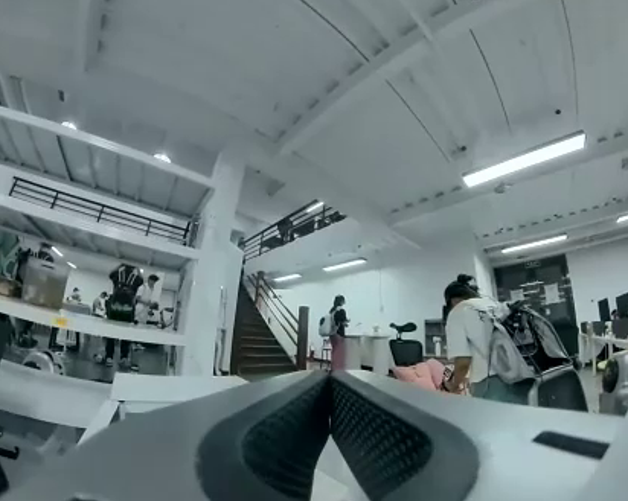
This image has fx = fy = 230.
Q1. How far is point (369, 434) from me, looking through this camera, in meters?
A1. 0.072 m or so.

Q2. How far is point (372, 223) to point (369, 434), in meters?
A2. roughly 3.140 m

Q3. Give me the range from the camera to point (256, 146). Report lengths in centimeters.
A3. 201.5 cm, roughly.

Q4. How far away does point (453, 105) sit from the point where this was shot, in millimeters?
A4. 1532 mm.

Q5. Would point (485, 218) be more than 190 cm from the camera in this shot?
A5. Yep.

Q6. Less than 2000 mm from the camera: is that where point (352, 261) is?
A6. Nope.

